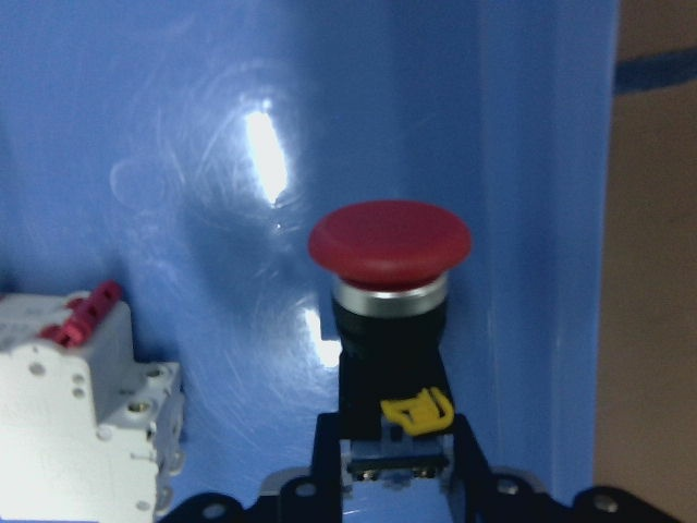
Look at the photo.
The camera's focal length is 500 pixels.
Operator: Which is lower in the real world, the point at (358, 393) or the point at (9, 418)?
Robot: the point at (9, 418)
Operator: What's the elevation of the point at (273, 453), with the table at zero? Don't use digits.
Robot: zero inches
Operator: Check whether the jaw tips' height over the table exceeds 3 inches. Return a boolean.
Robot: false
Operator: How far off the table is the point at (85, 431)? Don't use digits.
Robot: one inch
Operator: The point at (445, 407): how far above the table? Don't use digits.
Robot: two inches
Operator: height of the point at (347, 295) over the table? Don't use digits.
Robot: two inches
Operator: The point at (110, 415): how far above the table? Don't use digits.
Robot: one inch
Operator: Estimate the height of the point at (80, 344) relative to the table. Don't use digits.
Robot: one inch
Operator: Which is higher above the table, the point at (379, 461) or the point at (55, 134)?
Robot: the point at (379, 461)
